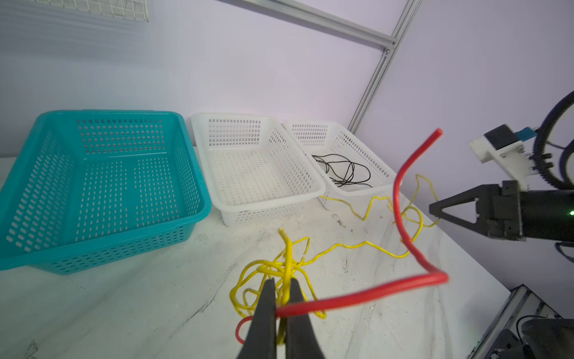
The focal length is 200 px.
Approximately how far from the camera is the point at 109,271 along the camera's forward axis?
13.24 inches

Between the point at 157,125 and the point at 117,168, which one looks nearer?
the point at 117,168

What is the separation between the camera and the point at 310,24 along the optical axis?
0.588 m

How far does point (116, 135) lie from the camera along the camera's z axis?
19.35 inches

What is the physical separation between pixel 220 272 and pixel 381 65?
34.69 inches

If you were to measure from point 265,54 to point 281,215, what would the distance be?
429 mm

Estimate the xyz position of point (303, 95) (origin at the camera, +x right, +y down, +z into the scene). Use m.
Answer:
(0.080, -0.275, 0.733)

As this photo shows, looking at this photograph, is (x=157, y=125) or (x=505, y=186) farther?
(x=157, y=125)

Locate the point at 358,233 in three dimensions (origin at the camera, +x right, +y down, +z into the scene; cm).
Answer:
(20.6, 14.3, 54.3)

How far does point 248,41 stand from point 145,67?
10.29 inches

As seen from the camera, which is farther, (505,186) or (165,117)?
(165,117)

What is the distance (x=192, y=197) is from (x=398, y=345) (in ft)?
1.531

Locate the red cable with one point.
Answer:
[366,293]

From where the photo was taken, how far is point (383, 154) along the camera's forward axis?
2.862 ft

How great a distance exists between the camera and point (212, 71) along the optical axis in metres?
0.547

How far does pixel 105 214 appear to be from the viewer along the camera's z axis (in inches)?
15.76

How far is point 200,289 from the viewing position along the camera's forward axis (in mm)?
351

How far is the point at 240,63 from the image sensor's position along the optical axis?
56.8 cm
